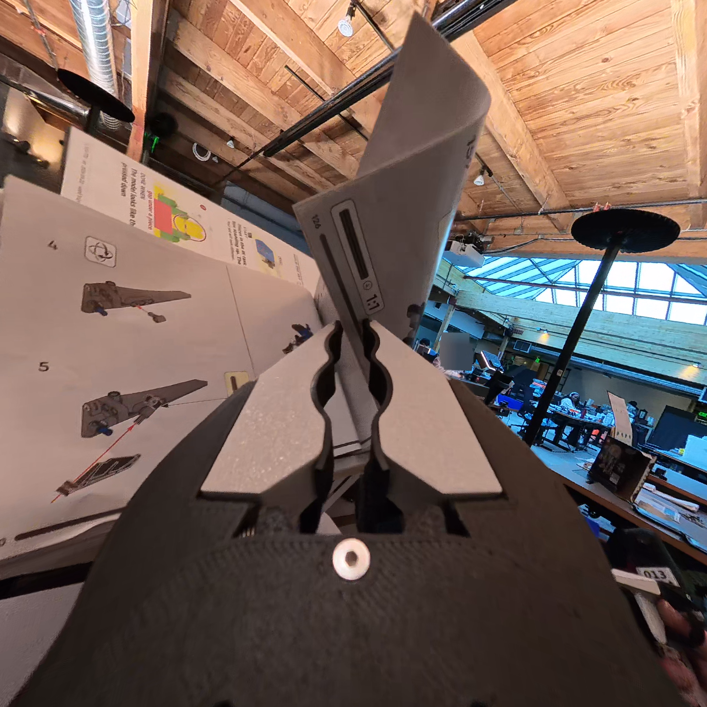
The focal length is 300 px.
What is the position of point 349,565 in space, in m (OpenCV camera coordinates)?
(-0.001, 0.038, 0.052)

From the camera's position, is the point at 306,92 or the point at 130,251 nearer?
the point at 130,251

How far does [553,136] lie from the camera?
9.780 ft

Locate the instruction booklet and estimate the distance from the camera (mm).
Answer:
(134, 344), 182 mm

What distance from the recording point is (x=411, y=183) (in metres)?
0.119

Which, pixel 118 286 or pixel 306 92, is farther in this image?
pixel 306 92

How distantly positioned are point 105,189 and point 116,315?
0.419 feet

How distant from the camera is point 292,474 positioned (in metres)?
0.067

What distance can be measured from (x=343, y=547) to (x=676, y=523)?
85.96 inches

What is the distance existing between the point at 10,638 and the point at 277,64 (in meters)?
4.678

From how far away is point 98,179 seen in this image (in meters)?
0.234

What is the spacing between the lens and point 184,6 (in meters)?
2.941

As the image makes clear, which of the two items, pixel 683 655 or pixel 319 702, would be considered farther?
pixel 683 655

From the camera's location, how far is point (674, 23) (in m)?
1.630

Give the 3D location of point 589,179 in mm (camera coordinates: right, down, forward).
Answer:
(2693, -1983, 3381)

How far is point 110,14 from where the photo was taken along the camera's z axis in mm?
2530

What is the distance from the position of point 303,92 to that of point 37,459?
477.2 cm

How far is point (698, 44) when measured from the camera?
5.630 feet
